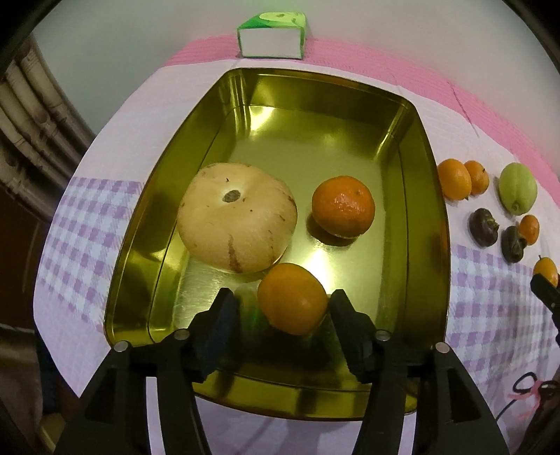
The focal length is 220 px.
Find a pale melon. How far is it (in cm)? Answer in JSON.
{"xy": [237, 216], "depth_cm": 9.6}
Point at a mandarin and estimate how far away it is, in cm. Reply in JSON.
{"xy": [344, 206], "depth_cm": 11.8}
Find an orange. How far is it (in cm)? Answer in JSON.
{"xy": [293, 298], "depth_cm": 10.0}
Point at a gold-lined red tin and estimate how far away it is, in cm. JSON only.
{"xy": [425, 210], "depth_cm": 12.3}
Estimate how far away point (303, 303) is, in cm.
10.0
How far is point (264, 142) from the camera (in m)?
0.17
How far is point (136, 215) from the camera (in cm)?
9.9
